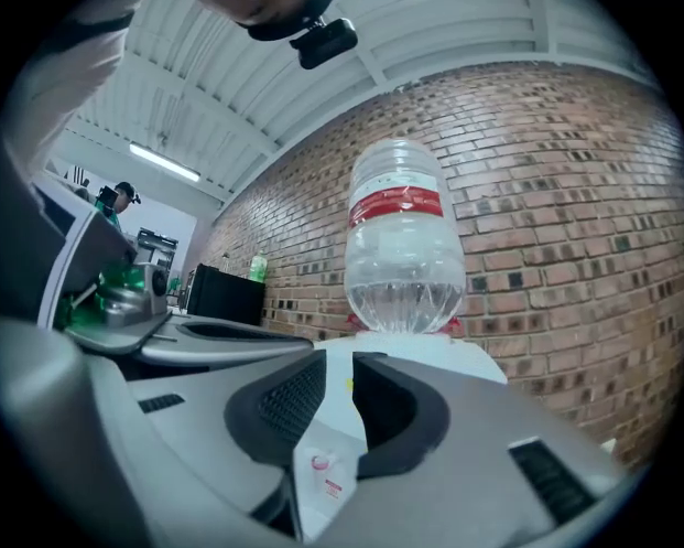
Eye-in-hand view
What's the distance from my viewpoint to the spot at (190, 298) in meters? -> Around 0.587 m
What's the distance from my viewpoint to the spot at (240, 269) in meters? -> Around 1.221 m
What's the distance from my viewpoint to the spot at (213, 249) in meters? -> Around 2.025 m
